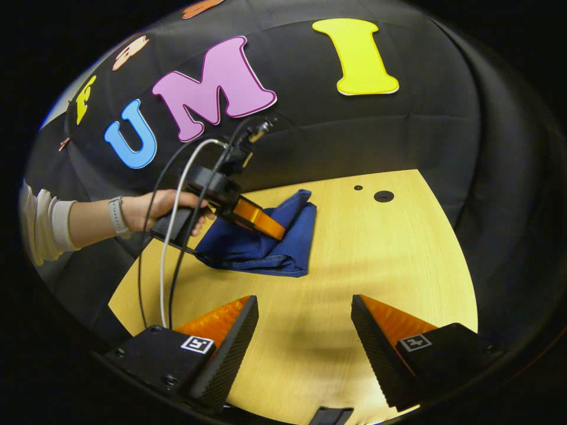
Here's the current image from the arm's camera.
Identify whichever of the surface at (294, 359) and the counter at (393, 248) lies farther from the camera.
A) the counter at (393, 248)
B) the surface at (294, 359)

A

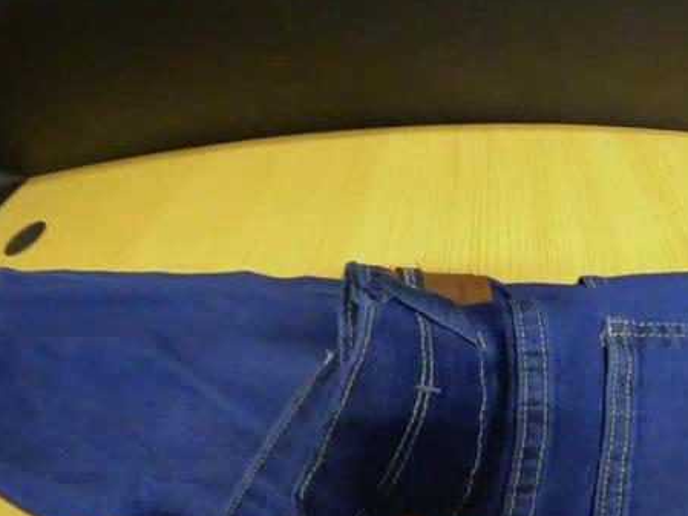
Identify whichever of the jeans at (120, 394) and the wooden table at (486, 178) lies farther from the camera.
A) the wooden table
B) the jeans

A

